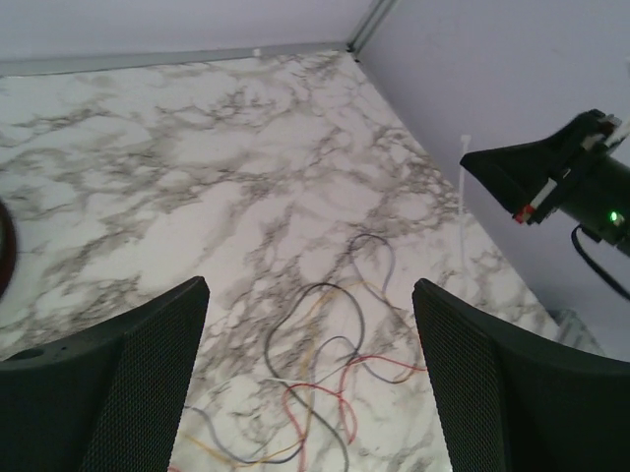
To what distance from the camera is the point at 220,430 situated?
37.5 centimetres

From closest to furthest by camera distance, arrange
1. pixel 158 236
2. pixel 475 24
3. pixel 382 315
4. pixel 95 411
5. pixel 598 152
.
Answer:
pixel 95 411 < pixel 598 152 < pixel 158 236 < pixel 382 315 < pixel 475 24

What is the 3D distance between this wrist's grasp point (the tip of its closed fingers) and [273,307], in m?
0.32

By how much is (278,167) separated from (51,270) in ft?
1.03

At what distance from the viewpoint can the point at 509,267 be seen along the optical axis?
73.3cm

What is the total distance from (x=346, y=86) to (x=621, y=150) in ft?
1.59

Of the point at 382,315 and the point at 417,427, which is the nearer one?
the point at 417,427

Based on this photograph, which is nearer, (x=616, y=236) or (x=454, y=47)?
(x=616, y=236)

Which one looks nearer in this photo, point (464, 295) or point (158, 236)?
point (158, 236)

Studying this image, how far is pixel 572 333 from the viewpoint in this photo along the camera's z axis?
2.425 ft

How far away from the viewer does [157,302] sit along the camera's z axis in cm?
11.5

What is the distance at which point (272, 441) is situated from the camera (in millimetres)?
392

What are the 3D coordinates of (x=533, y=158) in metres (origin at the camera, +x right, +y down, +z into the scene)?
(0.199, -0.072, 0.348)

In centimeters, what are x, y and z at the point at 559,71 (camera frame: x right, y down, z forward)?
(41.3, -28.0, 64.3)

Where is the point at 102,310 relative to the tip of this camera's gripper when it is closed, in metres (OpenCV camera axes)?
(-0.201, 0.053, 0.224)

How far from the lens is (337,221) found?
576mm

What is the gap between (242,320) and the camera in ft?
1.43

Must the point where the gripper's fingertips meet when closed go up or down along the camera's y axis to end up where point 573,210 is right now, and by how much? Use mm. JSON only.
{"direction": "up", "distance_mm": 41}

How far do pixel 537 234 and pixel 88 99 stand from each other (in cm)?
80.0

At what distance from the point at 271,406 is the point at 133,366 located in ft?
1.15

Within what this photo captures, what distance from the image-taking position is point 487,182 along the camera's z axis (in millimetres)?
386

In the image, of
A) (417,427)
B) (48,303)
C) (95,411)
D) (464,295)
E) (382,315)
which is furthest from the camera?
(464,295)

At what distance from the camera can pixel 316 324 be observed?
47.9 cm

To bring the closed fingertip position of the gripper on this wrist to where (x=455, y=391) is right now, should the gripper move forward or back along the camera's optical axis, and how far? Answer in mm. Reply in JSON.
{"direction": "back", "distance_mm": 43}

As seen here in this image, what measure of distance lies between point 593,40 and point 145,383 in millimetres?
775

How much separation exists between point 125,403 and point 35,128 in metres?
0.46

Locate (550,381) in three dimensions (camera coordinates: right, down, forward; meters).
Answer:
(0.040, 0.024, 0.064)
